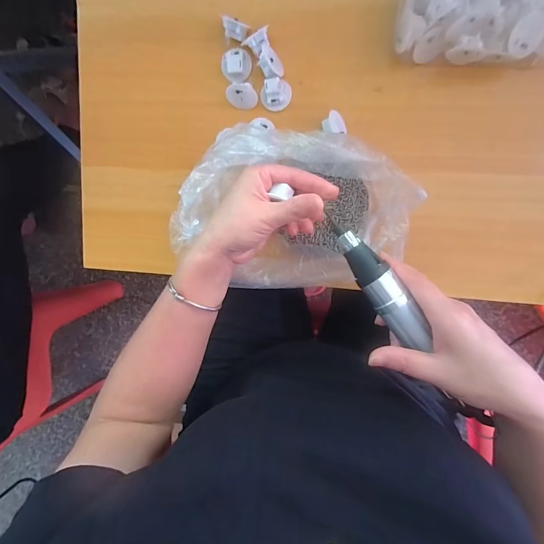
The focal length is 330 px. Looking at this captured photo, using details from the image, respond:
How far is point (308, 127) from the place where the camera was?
360mm

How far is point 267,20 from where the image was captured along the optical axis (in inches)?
14.14

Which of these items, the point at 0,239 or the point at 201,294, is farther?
the point at 0,239

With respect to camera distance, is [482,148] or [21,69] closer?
[482,148]

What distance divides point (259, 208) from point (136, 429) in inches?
9.27

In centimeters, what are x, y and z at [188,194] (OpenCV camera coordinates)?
(-8.3, -7.7, 32.7)

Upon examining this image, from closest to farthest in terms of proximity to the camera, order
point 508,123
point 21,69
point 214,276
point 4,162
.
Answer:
point 214,276
point 508,123
point 4,162
point 21,69

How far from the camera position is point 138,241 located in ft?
1.36

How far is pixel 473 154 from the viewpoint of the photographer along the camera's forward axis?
1.148 ft

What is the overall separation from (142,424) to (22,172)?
1.892ft

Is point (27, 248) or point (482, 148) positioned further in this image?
point (27, 248)

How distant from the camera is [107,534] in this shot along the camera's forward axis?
0.19 m

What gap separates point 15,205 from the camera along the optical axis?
0.63m

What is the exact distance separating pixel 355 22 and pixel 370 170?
16.6 centimetres

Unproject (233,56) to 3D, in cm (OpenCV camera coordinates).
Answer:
(-4.1, -22.8, 34.8)

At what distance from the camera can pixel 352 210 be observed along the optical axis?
34.3cm

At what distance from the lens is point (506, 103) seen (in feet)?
1.10

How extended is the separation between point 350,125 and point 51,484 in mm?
422

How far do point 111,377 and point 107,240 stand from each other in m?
0.17

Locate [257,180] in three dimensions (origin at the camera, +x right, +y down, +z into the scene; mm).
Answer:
(-13, -78, 282)

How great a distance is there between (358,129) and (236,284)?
215mm

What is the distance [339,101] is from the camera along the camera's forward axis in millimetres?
357

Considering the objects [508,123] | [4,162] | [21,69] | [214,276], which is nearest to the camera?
[214,276]
